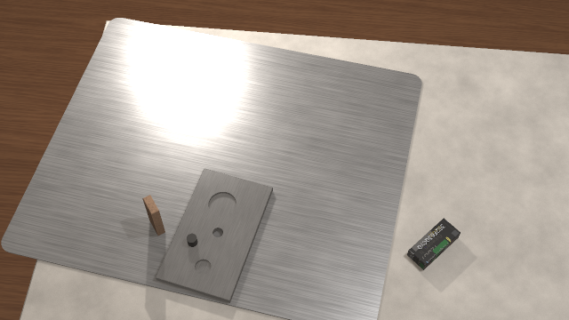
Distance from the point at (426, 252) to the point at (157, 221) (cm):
31.6 centimetres
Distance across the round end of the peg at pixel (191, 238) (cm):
1.2 centimetres
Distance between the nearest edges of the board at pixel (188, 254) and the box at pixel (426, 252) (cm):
17.9 centimetres
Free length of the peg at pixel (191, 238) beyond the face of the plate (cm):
1.2 centimetres
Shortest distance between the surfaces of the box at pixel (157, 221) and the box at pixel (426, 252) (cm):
29.0 centimetres
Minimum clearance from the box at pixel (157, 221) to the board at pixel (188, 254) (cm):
1.4 centimetres
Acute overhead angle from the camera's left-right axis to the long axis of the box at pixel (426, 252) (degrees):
43°
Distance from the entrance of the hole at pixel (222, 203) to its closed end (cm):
0.4 centimetres
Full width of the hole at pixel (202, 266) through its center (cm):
1.9 centimetres
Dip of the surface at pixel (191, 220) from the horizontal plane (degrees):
0°
